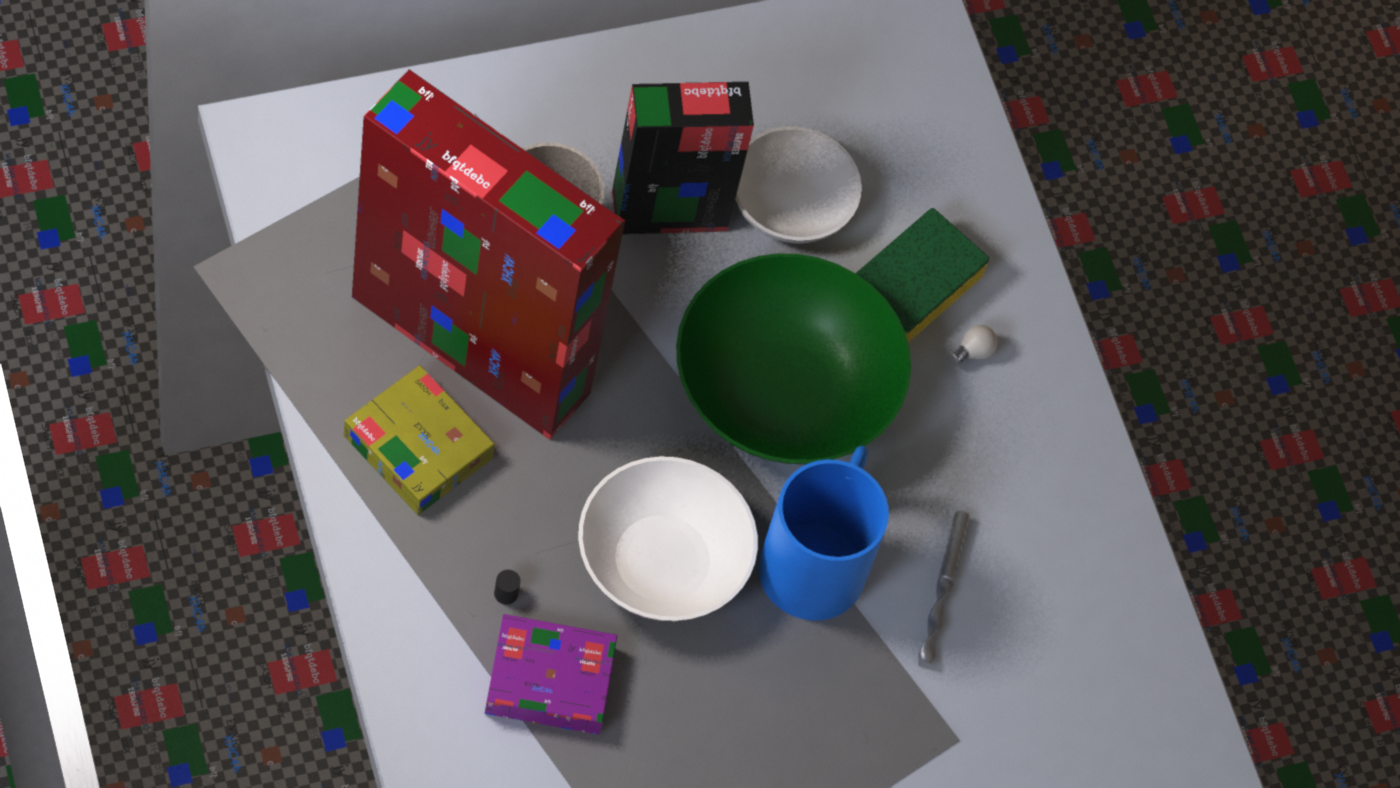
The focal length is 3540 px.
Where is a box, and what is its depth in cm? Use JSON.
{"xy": [482, 253], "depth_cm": 250.9}
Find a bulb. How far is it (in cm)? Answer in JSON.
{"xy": [975, 345], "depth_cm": 272.4}
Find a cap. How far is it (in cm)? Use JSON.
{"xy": [507, 587], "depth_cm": 258.2}
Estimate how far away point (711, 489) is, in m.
2.632
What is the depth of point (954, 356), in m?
2.722
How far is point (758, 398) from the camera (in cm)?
270.1
